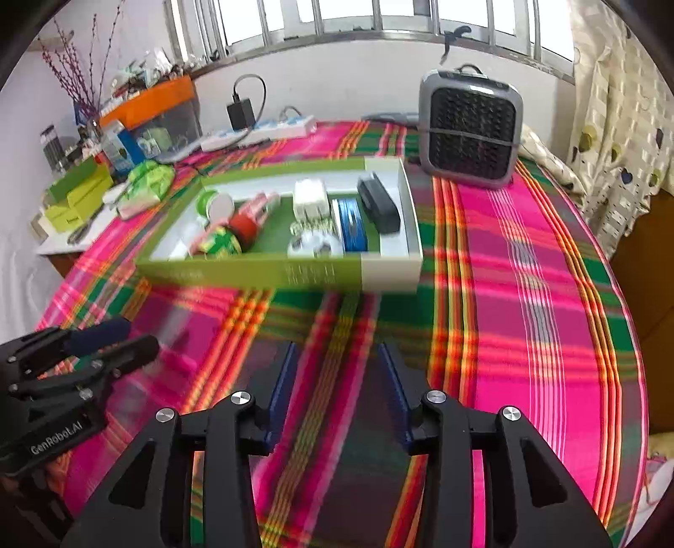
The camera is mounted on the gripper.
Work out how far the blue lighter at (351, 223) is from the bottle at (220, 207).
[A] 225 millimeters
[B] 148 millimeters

[B]

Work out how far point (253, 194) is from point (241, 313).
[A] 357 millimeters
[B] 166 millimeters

[B]

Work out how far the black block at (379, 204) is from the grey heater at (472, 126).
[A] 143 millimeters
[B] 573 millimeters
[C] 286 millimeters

[A]

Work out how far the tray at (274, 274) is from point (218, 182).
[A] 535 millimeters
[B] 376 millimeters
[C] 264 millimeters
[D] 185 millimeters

[D]

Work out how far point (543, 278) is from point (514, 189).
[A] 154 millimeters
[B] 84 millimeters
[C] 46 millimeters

[A]

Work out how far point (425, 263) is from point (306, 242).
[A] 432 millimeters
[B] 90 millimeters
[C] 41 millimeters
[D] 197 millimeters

[B]

